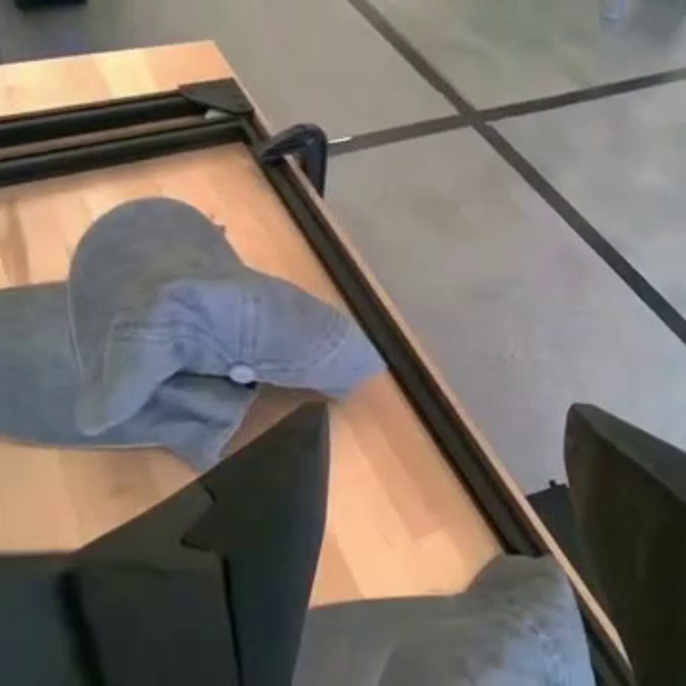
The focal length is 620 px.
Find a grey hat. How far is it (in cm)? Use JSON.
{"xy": [119, 359], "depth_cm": 35.4}
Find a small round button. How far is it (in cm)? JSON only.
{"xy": [241, 372], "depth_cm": 40.5}
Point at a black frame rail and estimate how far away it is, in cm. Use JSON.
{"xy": [199, 115], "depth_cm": 62.9}
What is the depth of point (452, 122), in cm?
229.4
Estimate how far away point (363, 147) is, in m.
2.106
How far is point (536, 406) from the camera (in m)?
1.579
